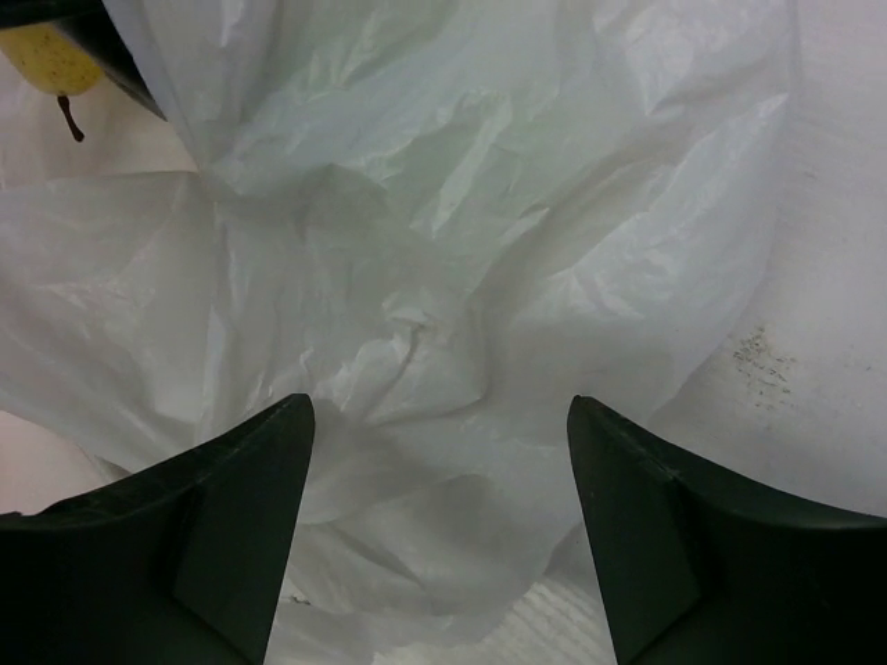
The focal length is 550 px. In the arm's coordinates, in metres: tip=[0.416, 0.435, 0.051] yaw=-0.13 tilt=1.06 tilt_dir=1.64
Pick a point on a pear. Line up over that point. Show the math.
Pear: at (40, 61)
Going straight down, the gripper lands at: (469, 409)
Error right in the image ≈ -0.170 m
Error up in the image ≈ 0.143 m
Image right, in the arm's axes = (cos(yaw), sin(yaw)) = (cos(-0.13), sin(-0.13)) = (0.992, -0.130)
Image up, in the arm's axes = (-sin(yaw), cos(yaw)) = (0.130, 0.992)
Move = error right · image right + error up · image up = -0.170 · (0.992, -0.130) + 0.143 · (0.130, 0.992) = (-0.150, 0.164) m
New position = tip + move = (0.416, 0.435) + (-0.150, 0.164) = (0.266, 0.599) m
Distance to move = √((-0.150)² + 0.164²) = 0.222 m
Already lined up (within 0.02 m)? 0.222 ≥ 0.02, so no
